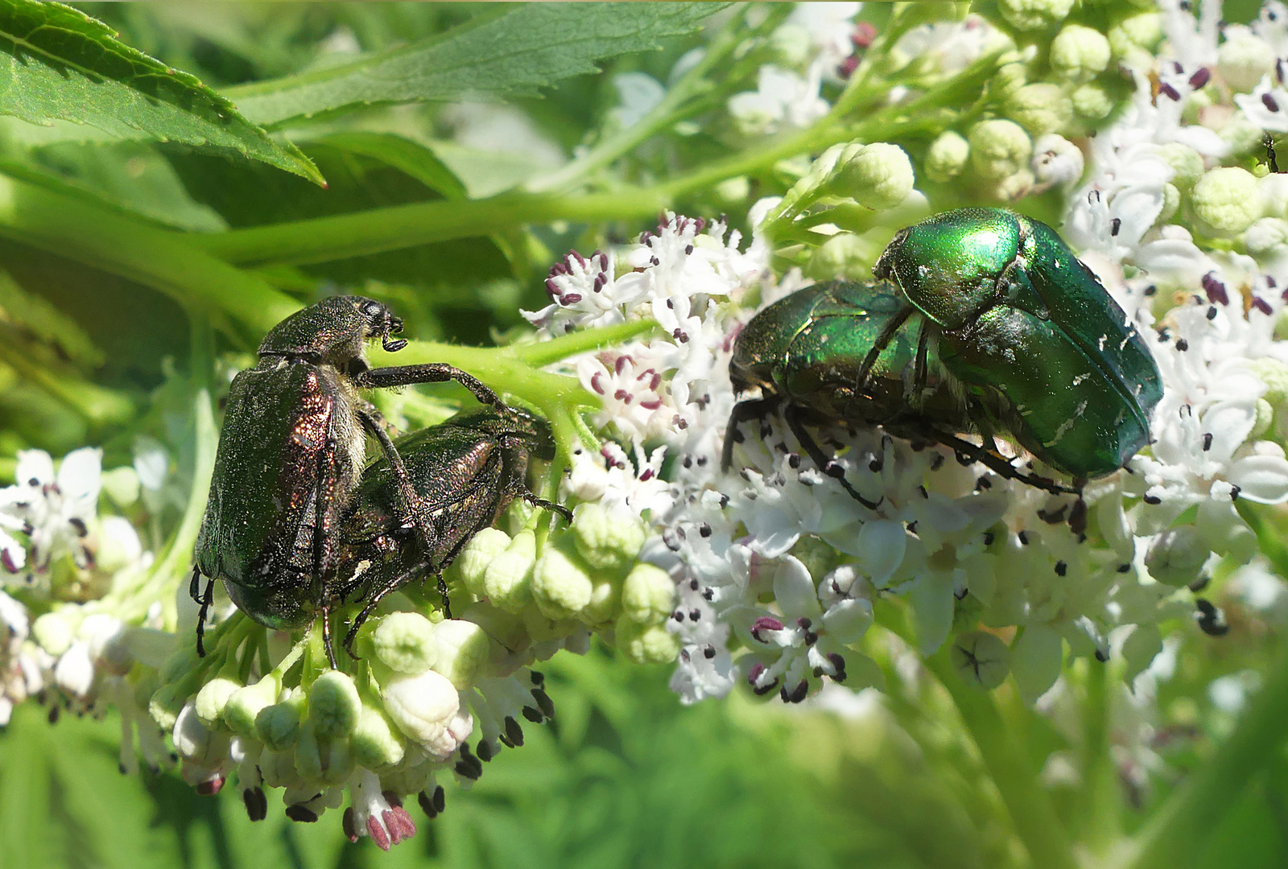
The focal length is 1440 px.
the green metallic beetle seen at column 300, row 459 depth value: 7.5 centimeters
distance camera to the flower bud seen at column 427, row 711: 7.3 centimeters
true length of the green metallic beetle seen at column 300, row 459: 2.1 centimeters
